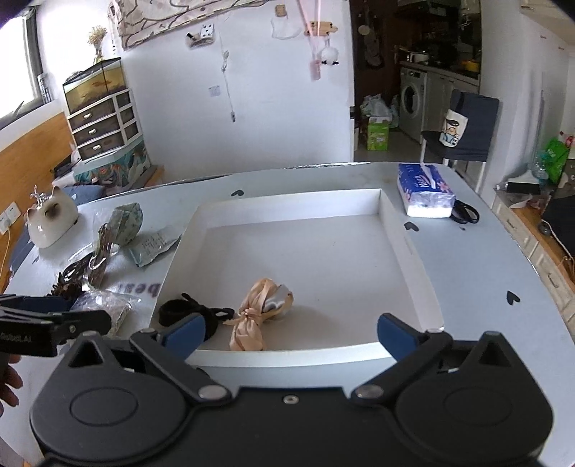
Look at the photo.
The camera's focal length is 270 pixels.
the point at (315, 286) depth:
349 mm.
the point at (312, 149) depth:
1367 mm.
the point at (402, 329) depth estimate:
100 mm.
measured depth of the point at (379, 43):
2376 mm.
